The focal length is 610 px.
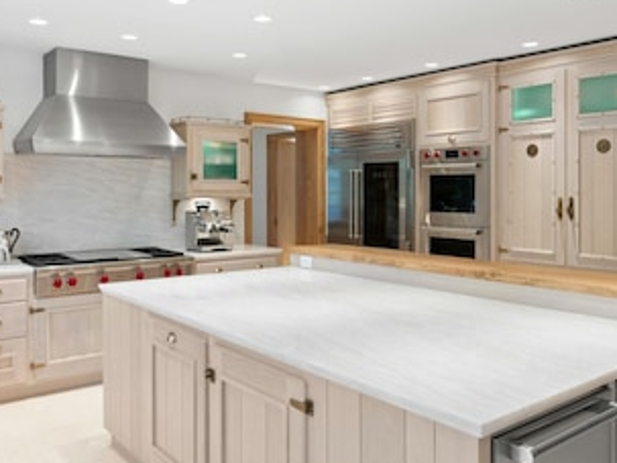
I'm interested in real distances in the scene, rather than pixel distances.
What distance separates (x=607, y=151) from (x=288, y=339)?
10.5ft

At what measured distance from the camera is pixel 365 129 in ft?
19.5

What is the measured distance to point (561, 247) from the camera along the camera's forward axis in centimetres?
456

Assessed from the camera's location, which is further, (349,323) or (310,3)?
(310,3)

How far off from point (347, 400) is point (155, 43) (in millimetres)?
3389

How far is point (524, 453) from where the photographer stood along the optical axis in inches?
56.8

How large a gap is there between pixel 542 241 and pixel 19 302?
3761 mm

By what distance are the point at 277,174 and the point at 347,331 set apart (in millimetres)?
5005

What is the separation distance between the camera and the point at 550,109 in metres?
4.56

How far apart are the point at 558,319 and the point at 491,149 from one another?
9.03 feet

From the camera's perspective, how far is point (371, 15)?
3.58 meters

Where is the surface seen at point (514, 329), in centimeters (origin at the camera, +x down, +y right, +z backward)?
(34, 73, -222)

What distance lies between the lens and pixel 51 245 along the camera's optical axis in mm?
4708

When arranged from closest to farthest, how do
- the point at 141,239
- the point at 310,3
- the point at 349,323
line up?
the point at 349,323 < the point at 310,3 < the point at 141,239

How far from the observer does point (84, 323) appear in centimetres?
432

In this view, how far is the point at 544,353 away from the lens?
191 centimetres

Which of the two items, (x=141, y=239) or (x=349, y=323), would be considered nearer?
(x=349, y=323)

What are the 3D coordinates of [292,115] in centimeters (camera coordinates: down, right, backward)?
(-122, -17, -622)

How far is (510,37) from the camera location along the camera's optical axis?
414 centimetres

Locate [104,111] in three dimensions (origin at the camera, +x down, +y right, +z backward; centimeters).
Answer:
(-93, -156, -458)

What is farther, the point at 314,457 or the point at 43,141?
the point at 43,141

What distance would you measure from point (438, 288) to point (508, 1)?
1.66 m

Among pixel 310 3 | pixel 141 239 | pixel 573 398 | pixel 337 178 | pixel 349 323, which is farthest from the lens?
pixel 337 178
